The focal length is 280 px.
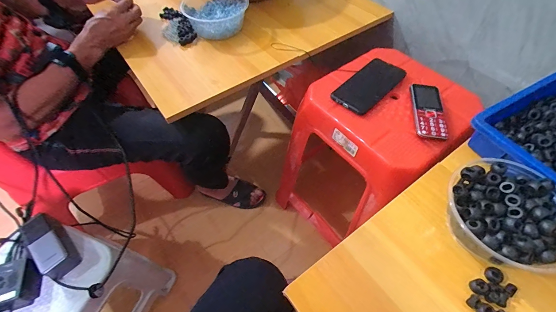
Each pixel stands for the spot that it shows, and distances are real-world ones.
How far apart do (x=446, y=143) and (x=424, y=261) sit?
238mm

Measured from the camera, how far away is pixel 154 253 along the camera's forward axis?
0.89 metres

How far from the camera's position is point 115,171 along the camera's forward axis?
761 mm

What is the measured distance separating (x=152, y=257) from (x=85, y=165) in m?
0.37

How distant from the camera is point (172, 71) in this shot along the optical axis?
699mm

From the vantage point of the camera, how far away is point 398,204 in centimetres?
38.4

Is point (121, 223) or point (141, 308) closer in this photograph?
point (141, 308)

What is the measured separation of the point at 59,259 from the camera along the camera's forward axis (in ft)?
1.78

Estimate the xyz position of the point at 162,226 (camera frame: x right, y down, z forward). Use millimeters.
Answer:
(-382, 234, 929)

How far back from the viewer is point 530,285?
1.062ft

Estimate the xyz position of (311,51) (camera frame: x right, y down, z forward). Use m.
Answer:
(0.073, -0.227, 0.610)

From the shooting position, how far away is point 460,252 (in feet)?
1.12

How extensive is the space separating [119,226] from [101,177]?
260mm

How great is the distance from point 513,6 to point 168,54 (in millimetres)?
703

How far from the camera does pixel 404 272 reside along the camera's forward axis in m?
0.33

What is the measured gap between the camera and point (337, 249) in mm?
350

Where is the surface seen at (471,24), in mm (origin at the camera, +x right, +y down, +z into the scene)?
(392, -267, 570)

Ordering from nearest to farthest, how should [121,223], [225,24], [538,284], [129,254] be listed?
[538,284] < [225,24] < [129,254] < [121,223]

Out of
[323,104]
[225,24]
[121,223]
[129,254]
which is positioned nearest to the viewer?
[323,104]

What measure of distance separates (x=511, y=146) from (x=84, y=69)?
2.735 ft

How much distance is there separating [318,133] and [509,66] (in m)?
0.39

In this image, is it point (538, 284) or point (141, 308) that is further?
point (141, 308)
